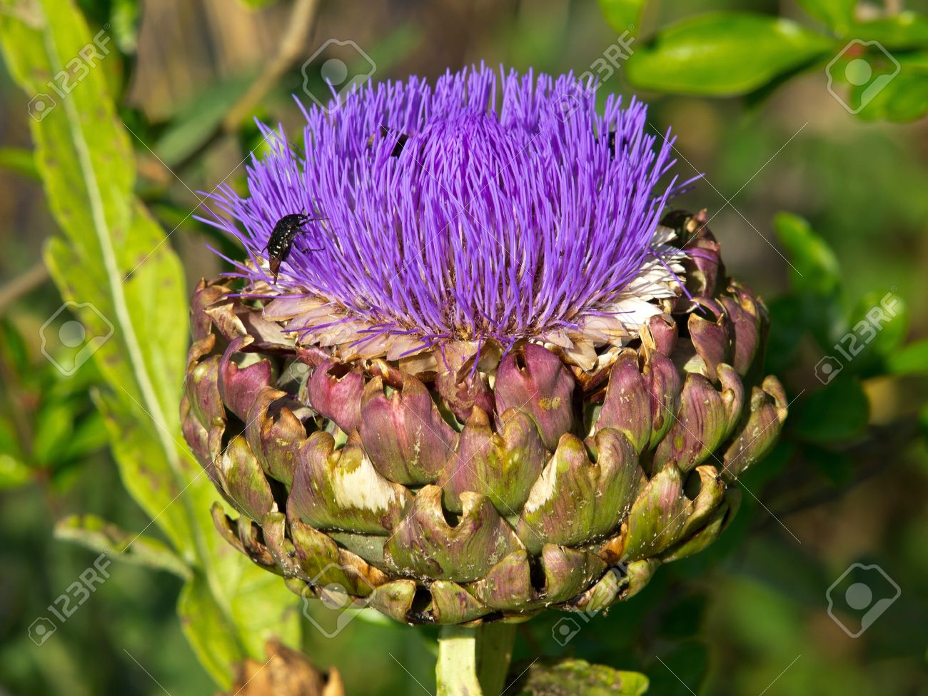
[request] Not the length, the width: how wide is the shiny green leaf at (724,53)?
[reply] about 0.6 inches
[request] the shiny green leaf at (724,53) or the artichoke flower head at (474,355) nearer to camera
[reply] the artichoke flower head
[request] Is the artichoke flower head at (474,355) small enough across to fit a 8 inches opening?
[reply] yes
